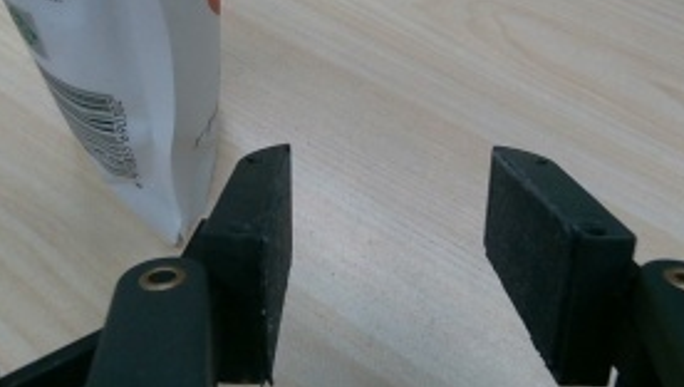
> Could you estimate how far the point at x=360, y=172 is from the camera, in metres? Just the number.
0.173
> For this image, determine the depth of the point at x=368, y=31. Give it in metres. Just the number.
0.210
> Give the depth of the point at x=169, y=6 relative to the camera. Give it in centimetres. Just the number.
10.5
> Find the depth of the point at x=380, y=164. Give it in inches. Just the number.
6.9
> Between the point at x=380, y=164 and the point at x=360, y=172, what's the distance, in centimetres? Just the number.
0.7
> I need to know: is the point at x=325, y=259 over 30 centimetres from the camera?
nope
